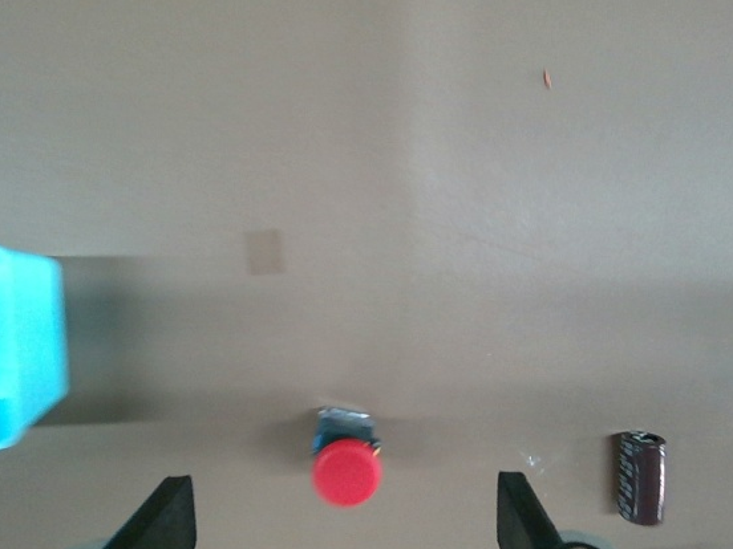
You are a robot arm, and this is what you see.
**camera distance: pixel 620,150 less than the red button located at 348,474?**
no

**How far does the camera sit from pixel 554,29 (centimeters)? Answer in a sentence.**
Measured from the camera, pixel 554,29 is 35.7 cm away.

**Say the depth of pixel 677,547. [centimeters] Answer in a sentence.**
Pixel 677,547 lies at roughly 38.6 cm from the camera.

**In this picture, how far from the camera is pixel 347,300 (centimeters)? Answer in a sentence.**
Looking through the camera, pixel 347,300 is about 35.4 cm away.

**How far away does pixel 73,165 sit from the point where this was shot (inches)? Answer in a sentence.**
In this image, the depth of pixel 73,165 is roughly 13.1 in.

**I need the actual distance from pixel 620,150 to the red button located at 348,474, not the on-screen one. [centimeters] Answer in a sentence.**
The red button located at 348,474 lies at a distance from pixel 620,150 of about 29.0 cm.

